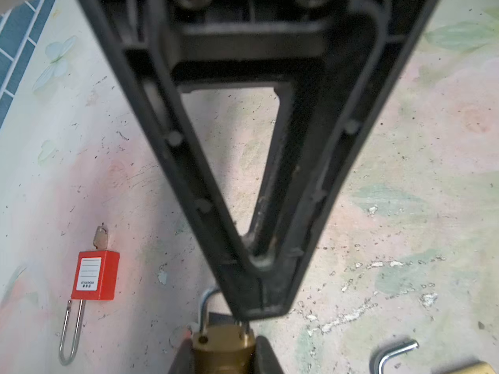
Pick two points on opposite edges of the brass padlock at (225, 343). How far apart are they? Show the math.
True span ~ 2.0 cm
Opposite edges: (192, 343), (254, 343)
Span in the image = 254 - 192 = 62 px
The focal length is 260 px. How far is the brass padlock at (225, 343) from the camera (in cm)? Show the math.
Distance = focal length * true span / span in the image = 260 * 2.0 / 62 = 8.4 cm
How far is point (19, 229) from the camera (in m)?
0.37
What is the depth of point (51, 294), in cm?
31.0
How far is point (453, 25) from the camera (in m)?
0.24
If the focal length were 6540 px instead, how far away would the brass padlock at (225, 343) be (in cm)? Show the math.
Distance = focal length * true span / span in the image = 6540 * 2.0 / 62 = 211.0 cm
